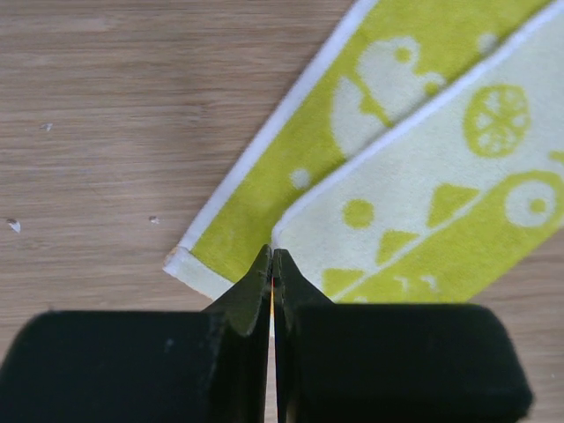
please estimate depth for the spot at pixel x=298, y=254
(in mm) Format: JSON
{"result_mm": 171}

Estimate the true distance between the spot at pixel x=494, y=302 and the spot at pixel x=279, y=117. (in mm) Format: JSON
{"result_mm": 160}

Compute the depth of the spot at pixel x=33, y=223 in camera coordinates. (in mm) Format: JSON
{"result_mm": 162}

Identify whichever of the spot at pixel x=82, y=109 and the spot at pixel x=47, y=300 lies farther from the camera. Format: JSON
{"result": "spot at pixel x=47, y=300"}

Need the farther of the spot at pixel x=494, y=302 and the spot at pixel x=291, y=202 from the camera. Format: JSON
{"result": "spot at pixel x=494, y=302"}

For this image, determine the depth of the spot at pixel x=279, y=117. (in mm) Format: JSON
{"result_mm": 149}

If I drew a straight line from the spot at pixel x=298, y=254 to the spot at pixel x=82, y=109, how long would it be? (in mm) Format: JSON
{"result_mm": 116}

